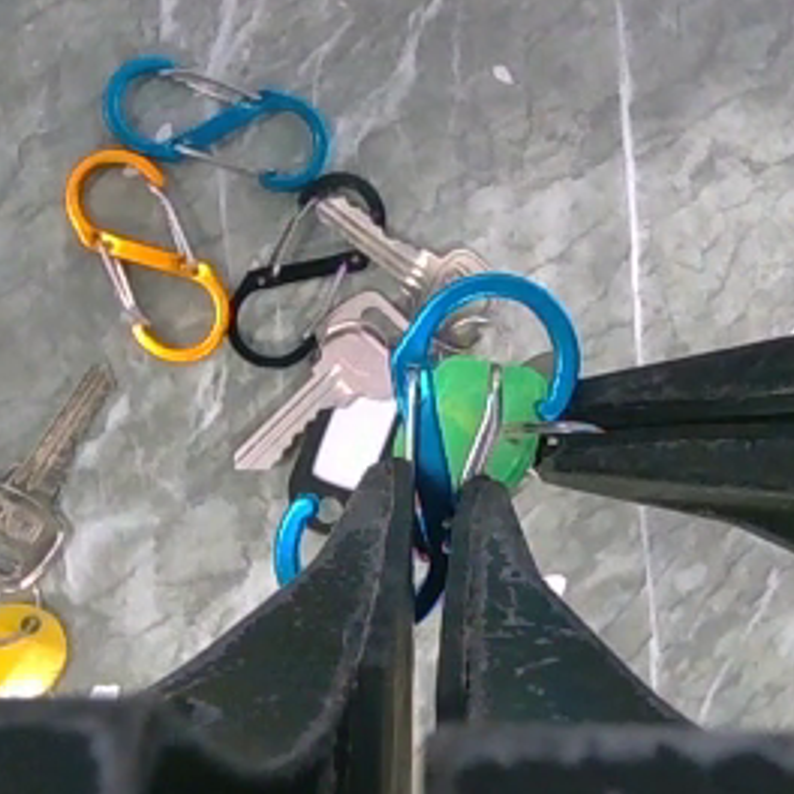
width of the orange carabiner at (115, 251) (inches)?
Around 0.8in

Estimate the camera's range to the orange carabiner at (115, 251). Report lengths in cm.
Around 26.4cm

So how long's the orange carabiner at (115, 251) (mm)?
Around 51mm

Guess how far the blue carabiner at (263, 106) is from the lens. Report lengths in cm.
Around 27.4cm

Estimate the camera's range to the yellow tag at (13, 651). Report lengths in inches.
Around 10.2in

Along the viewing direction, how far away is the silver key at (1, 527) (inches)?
Around 10.3in

